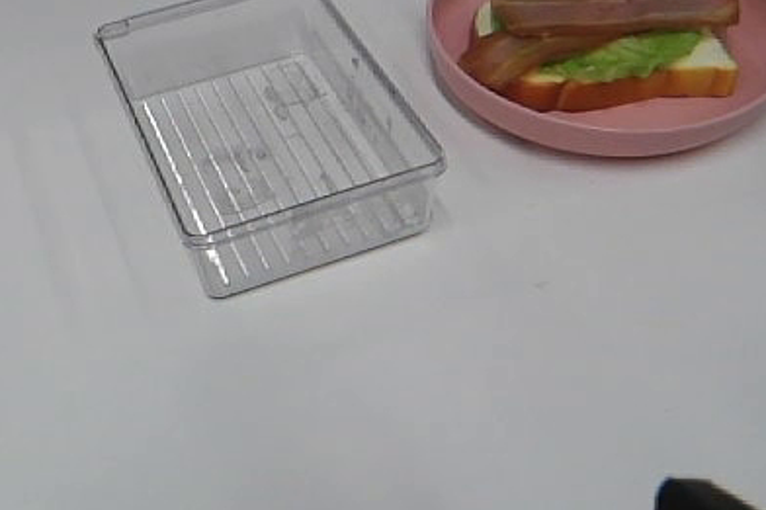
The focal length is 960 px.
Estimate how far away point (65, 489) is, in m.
0.412
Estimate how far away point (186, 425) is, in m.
0.430
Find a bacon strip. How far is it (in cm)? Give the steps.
Location: (632, 6)
Edges: (497, 17), (737, 1)
Span in the image = sqrt((737 - 497)**2 + (17 - 1)**2) = 241 px
True span ~ 13.6 cm
Depth = focal length * true span / span in the image = 960 * 13.6 / 241 = 54.2 cm
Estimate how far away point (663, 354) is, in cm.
44.0
